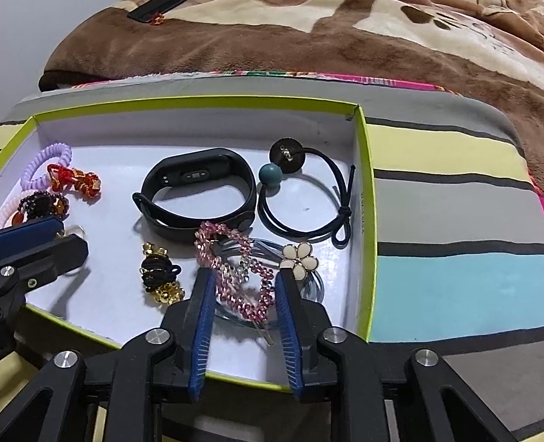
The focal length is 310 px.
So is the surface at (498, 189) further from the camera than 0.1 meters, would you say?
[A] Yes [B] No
A
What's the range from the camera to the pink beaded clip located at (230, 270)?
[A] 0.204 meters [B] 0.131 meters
B
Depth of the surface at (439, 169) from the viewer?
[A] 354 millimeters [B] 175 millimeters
B
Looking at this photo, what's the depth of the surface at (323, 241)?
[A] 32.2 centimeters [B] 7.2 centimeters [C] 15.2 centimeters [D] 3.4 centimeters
C
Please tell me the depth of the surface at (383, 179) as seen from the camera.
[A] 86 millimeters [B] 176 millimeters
B
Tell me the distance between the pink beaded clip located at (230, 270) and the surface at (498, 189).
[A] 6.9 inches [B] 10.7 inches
A
